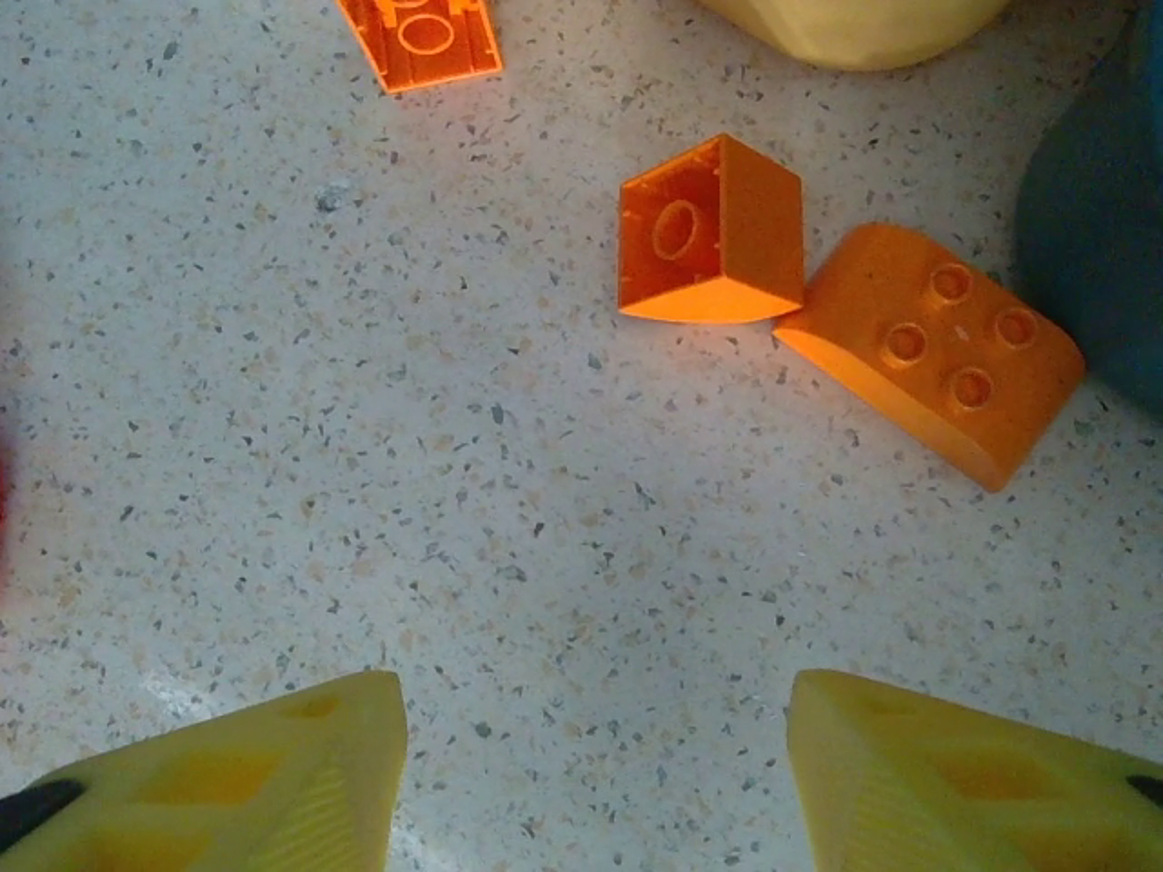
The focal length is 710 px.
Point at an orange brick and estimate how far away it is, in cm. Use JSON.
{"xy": [422, 44], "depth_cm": 17.2}
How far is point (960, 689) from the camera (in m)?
0.159
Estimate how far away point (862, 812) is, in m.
0.071
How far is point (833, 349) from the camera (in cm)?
15.5
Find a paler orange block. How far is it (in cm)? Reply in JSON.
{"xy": [902, 322], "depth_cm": 14.9}
